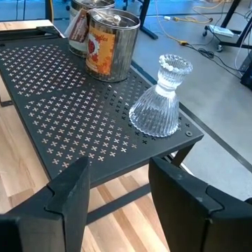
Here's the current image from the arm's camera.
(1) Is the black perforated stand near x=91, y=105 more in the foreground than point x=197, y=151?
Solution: Yes.
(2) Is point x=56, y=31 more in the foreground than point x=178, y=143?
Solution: No.
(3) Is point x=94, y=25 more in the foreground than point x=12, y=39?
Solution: Yes.
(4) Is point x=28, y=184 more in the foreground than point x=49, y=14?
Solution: Yes.
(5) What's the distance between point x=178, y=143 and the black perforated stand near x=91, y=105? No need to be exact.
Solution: About 0.13 m.
